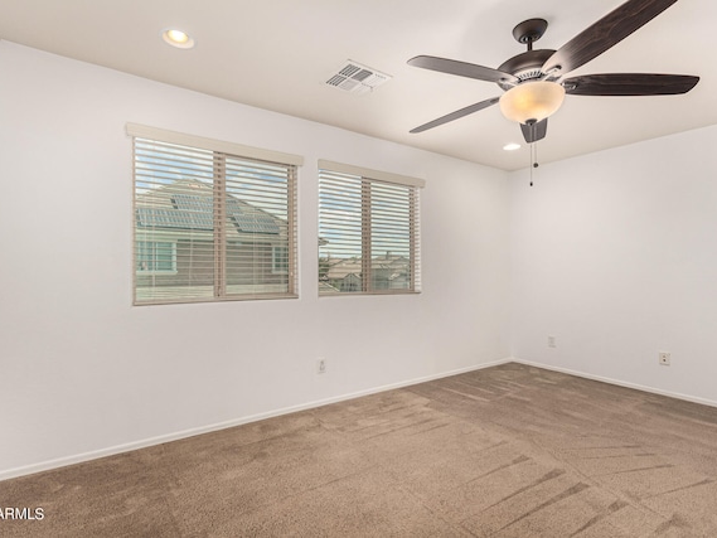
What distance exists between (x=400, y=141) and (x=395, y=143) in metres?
0.06

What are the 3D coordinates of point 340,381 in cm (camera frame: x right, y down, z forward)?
(-16, 102, 350)

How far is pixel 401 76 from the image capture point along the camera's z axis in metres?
2.53

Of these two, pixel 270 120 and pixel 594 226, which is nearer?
pixel 270 120

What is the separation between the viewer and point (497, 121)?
3.32m

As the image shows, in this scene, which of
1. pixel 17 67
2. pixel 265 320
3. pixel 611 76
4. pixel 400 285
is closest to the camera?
pixel 611 76

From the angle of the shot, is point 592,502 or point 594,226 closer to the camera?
point 592,502

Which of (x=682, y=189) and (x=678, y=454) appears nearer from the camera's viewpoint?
(x=678, y=454)

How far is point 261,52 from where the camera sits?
2.29 meters

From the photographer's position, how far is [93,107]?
2.44 meters

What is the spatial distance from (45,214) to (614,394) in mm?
4753

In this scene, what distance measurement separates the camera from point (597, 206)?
4.17 m

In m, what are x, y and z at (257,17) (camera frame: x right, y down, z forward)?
(-0.52, -1.30, 1.98)

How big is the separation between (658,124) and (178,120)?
397cm

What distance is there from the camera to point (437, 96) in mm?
2812

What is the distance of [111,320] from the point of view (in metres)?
2.48

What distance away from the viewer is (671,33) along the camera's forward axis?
2.05 metres

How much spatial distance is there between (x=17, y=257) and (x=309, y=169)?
207 centimetres

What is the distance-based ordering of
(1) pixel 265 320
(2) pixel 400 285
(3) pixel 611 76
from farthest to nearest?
1. (2) pixel 400 285
2. (1) pixel 265 320
3. (3) pixel 611 76

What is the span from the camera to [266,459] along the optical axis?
7.88 feet

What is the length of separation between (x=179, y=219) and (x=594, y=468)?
10.3 ft

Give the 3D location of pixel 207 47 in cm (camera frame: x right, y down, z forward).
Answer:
(-88, -129, 224)

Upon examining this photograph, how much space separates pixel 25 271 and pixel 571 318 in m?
4.90
